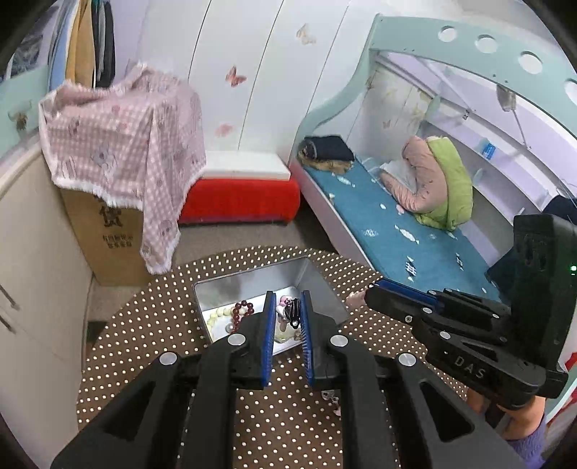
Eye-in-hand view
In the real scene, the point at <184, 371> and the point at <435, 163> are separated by 1.591 metres, point to point.
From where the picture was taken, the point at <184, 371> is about 0.064 metres away.
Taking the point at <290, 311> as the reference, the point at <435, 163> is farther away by 1.042 metres.
